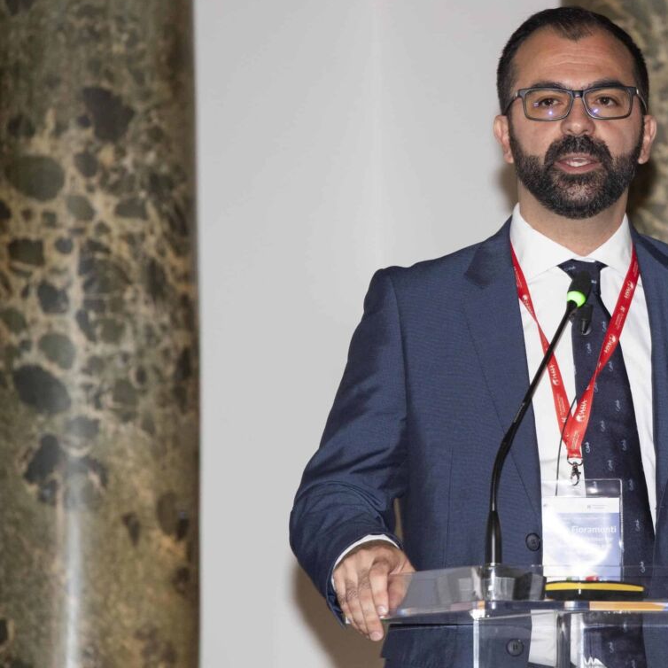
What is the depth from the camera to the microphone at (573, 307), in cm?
424.4
